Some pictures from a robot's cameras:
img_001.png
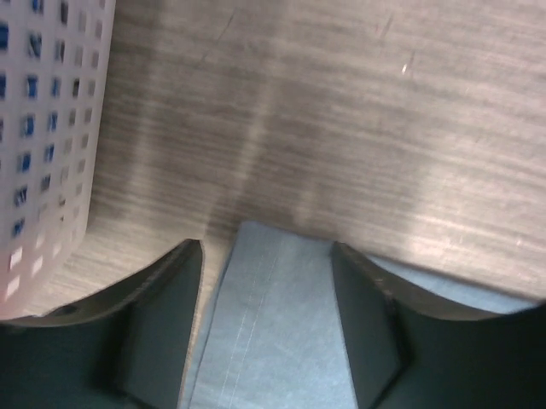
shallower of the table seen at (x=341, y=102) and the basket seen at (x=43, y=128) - The basket
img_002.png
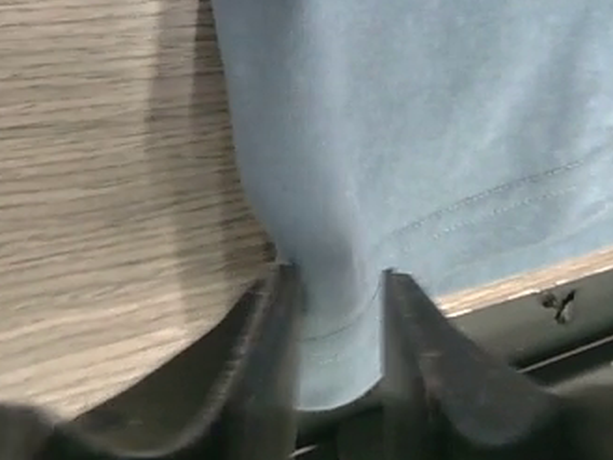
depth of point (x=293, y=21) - 153 millimeters
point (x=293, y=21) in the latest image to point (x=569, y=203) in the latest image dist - 103 millimeters
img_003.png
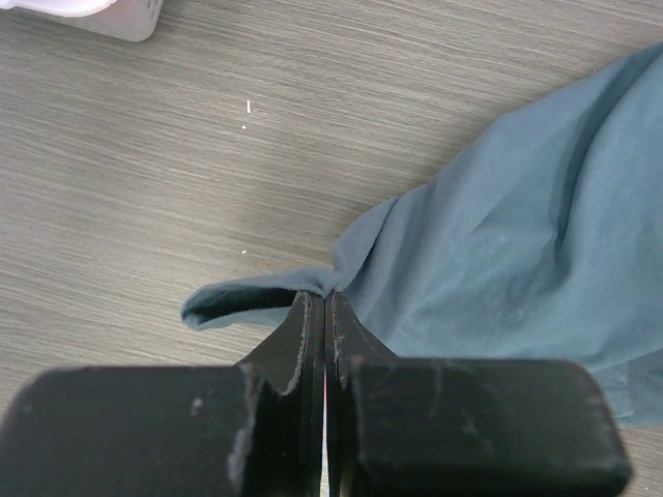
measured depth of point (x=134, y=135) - 329 millimeters
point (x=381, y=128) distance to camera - 335 millimeters
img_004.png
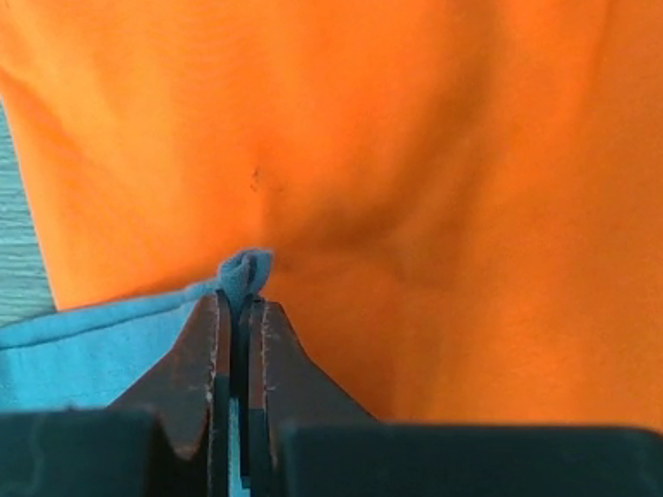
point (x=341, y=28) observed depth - 181 millimeters
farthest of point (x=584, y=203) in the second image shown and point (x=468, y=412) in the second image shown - Point (x=584, y=203) in the second image shown
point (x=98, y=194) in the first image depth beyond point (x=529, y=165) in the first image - 27 millimeters
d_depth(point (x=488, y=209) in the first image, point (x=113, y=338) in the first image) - 76 millimeters
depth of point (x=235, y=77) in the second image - 159 millimeters
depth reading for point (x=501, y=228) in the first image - 144 millimeters
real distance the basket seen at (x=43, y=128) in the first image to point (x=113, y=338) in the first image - 71 millimeters
